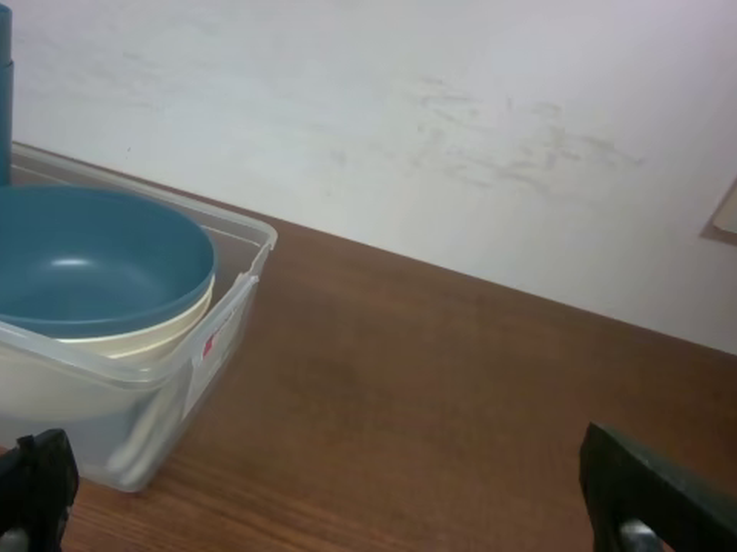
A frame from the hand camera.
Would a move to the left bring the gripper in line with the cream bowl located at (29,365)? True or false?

True.

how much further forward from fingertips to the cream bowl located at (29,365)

About 0.113m.

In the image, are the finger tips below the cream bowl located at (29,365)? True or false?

True.

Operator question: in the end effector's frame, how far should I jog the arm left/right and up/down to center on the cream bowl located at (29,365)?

0.129m left; 0.059m down.

